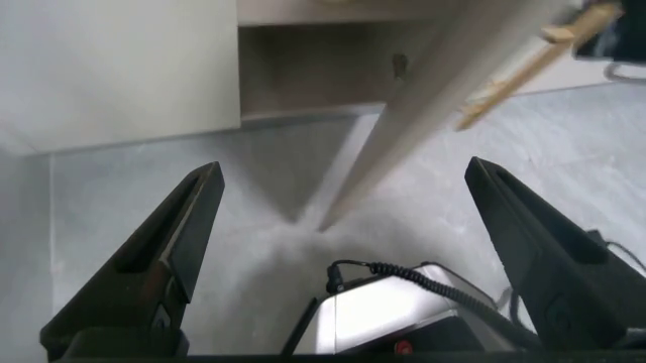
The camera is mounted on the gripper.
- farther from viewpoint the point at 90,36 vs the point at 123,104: the point at 123,104
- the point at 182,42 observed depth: 50 cm
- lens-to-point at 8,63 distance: 45 cm
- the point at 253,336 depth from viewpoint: 74 cm
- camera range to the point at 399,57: 76 cm
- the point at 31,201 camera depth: 66 cm
